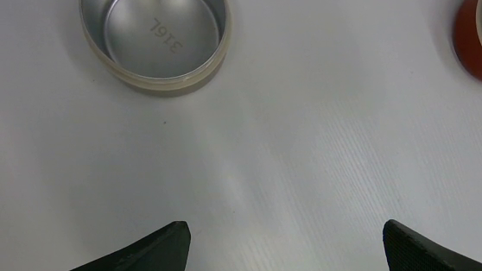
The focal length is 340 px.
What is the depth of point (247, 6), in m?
0.325
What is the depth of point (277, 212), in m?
0.334
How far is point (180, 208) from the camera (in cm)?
31.5
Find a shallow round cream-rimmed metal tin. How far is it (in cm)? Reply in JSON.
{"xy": [158, 32], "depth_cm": 30.5}
